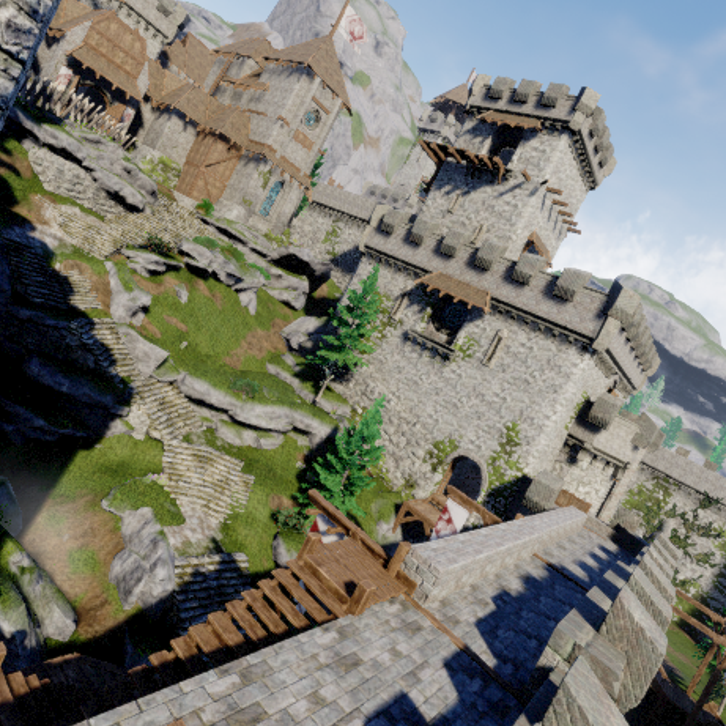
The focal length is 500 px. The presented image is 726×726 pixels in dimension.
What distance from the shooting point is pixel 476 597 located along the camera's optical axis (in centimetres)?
1432

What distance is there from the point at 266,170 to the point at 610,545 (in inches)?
1590

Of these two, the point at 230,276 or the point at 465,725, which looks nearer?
the point at 465,725

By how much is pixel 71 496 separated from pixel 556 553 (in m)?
21.6

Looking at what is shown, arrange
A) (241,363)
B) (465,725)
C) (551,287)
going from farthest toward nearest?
(241,363) → (551,287) → (465,725)

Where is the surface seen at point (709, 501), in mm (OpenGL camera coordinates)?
(37306, -14731, -53811)

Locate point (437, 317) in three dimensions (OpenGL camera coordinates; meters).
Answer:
(5.56, 3.48, -37.05)

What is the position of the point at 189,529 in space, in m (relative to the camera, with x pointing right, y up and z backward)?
(-8.02, -7.71, -24.25)

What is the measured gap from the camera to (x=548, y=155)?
3964 cm

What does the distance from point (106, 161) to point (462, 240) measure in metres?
25.5

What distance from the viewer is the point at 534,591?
664 inches

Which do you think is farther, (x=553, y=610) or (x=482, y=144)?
(x=482, y=144)

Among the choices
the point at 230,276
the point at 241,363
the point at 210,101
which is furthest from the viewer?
the point at 210,101

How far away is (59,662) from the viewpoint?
13.7m

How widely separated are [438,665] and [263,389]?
24.9 m

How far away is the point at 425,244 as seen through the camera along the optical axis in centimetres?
3765

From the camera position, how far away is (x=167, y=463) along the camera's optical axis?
26618 mm

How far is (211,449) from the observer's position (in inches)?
1126

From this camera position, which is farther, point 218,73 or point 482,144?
point 218,73

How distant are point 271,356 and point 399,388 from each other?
1054 centimetres

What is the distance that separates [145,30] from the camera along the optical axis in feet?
173

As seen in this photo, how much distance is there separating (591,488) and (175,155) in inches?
1749

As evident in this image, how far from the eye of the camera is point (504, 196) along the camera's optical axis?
41124 millimetres
